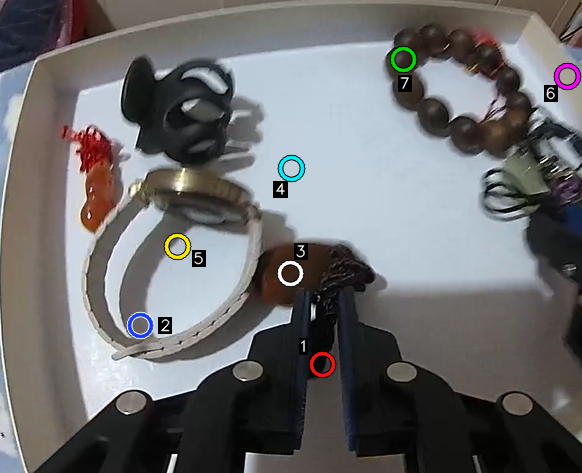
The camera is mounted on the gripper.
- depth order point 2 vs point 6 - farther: Point 6
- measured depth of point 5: 6.2 inches
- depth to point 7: 7.2 inches
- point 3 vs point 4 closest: Point 3
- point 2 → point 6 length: 11.4 inches
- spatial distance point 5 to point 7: 5.9 inches
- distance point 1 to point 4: 3.5 inches
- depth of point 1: 5.4 inches
